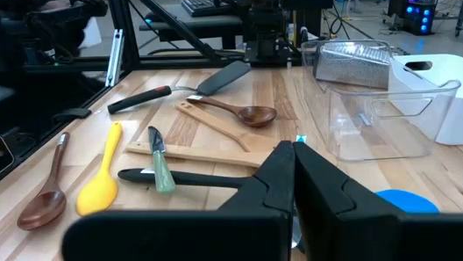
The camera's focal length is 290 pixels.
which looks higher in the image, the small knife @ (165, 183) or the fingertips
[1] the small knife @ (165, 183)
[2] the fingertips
2
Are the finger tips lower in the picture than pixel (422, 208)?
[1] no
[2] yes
1
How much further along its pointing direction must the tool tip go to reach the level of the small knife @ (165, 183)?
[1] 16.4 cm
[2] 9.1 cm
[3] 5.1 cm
1
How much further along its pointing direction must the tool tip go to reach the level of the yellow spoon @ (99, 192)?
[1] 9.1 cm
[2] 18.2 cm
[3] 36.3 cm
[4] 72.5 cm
2
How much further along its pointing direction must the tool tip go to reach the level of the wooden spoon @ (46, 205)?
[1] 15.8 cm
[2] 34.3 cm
1
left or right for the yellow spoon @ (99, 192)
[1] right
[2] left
2
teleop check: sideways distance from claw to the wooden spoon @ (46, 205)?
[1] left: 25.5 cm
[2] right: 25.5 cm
1
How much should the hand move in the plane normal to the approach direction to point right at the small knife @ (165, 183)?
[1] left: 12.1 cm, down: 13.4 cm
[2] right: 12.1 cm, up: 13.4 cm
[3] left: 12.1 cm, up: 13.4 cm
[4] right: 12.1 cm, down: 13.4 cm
1
